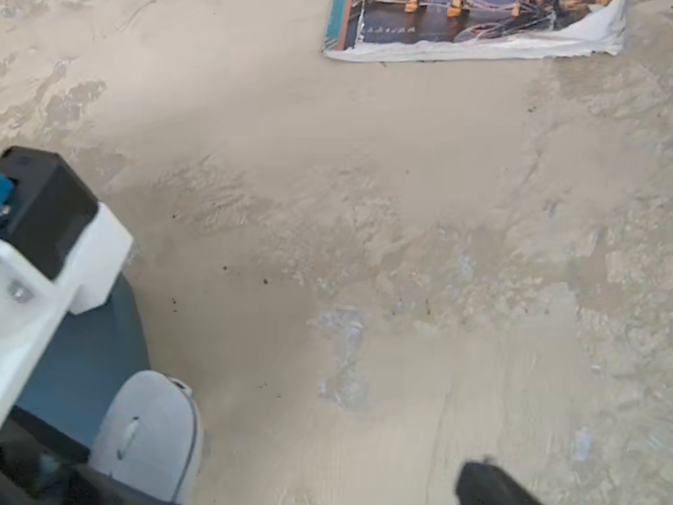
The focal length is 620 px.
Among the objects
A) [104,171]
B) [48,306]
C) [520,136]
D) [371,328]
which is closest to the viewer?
[48,306]

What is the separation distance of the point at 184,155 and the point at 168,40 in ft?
0.39

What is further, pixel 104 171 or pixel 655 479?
pixel 104 171

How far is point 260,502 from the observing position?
1.190ft

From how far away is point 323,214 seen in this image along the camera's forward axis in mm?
425

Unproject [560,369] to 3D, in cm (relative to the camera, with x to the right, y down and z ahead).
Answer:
(10.7, 5.2, 37.3)

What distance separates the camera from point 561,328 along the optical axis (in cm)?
38.0

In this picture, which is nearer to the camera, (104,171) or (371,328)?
(371,328)

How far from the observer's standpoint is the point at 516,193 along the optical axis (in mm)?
412

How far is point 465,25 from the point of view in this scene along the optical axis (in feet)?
1.47

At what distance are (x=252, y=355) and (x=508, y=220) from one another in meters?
0.17

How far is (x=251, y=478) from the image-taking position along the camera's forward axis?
14.48 inches

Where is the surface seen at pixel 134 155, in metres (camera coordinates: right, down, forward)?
(-0.160, -0.071, 0.470)

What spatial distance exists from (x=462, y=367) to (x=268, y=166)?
0.561ft

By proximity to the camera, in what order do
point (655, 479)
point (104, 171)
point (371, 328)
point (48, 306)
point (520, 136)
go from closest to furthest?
point (48, 306) → point (655, 479) → point (371, 328) → point (520, 136) → point (104, 171)

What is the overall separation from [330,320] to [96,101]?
0.28m

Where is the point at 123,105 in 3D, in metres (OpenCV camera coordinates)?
(-0.179, -0.115, 0.492)

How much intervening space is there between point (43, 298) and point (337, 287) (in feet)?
0.79

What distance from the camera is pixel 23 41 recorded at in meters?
0.56

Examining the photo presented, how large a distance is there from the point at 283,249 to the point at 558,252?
0.507 ft

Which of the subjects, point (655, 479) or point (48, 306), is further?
point (655, 479)

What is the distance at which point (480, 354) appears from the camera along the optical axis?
380 millimetres

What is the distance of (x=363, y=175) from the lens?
432 millimetres
